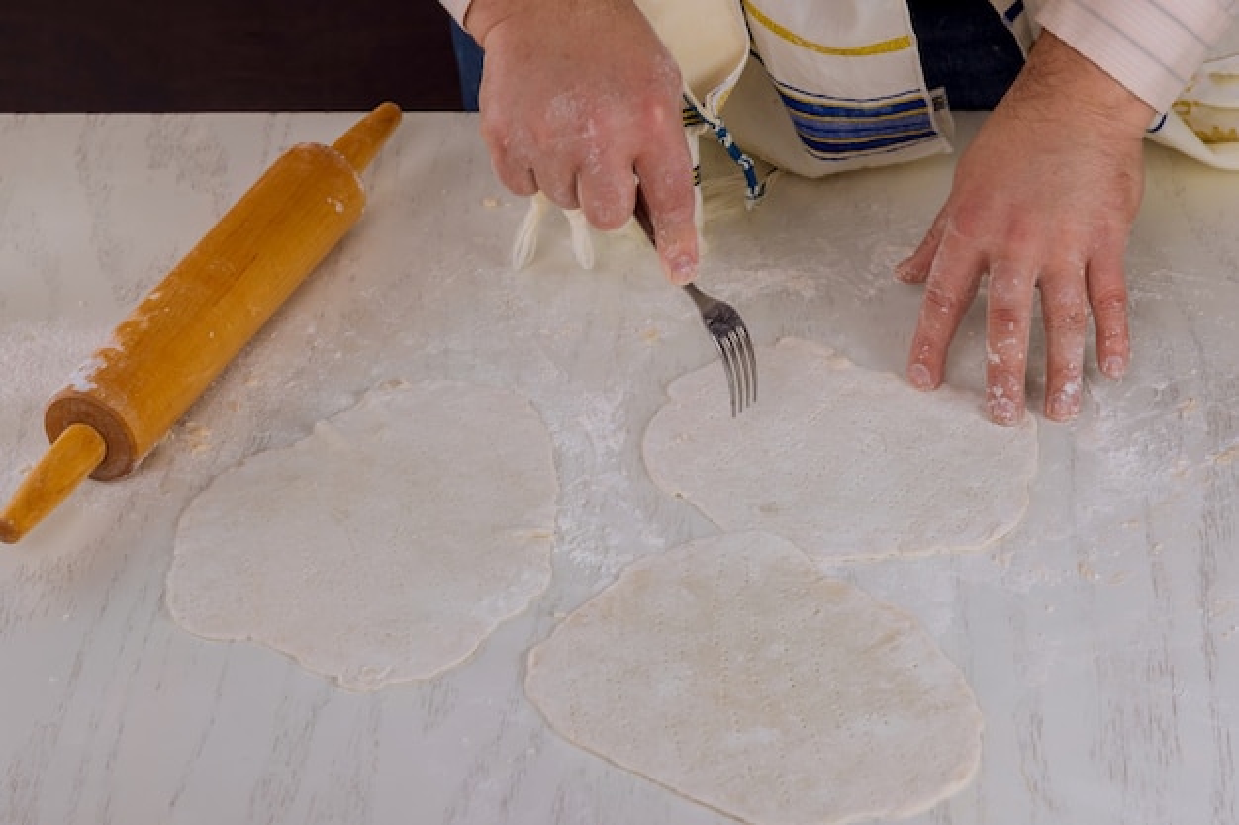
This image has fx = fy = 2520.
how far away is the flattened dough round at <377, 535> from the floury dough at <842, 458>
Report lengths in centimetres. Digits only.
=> 23.9
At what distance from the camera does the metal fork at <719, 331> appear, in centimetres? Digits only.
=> 132.0
